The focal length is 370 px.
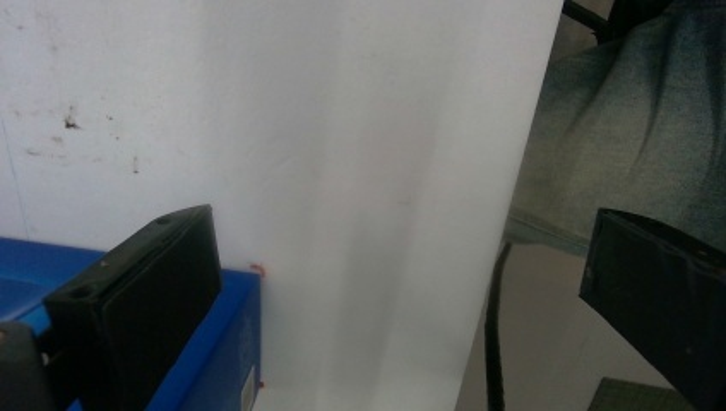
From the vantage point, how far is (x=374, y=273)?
22.9 cm

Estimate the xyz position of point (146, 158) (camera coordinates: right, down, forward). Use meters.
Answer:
(-0.126, -0.027, 0.214)

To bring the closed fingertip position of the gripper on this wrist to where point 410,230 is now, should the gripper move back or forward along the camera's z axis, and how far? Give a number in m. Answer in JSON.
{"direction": "forward", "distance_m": 0.106}

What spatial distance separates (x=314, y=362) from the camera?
0.254 meters

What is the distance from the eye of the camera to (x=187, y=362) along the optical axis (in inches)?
6.34

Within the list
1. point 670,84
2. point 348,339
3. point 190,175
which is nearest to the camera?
point 190,175

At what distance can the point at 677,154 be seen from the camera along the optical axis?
27.9 centimetres

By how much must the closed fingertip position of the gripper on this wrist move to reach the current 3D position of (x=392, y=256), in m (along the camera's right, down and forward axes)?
(0.008, 0.023, 0.112)

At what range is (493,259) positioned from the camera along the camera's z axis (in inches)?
8.77

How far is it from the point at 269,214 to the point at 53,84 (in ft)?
0.449

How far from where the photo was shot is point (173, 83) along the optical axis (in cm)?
20.0

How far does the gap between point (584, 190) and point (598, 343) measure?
3.069 ft

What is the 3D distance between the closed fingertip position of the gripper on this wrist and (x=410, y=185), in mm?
100

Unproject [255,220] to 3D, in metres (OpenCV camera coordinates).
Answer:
(-0.064, 0.008, 0.222)

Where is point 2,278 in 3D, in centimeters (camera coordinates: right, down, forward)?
(-19.1, 3.8, 19.6)

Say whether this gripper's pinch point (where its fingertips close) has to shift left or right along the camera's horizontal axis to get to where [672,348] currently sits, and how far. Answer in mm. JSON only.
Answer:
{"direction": "right", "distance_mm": 48}

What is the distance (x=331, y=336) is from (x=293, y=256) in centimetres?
6.2

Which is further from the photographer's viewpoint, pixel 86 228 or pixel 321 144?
pixel 86 228

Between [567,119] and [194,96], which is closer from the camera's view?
[194,96]

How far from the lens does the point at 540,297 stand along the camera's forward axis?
96.5 centimetres

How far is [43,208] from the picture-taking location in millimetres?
228

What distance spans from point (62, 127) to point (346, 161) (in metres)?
0.164

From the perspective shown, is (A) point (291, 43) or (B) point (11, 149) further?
(B) point (11, 149)

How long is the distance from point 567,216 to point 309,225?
0.217 m

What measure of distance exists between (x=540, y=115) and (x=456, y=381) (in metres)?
0.215

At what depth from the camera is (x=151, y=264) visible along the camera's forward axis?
0.220 feet

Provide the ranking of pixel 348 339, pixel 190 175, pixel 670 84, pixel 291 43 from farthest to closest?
pixel 670 84
pixel 348 339
pixel 190 175
pixel 291 43
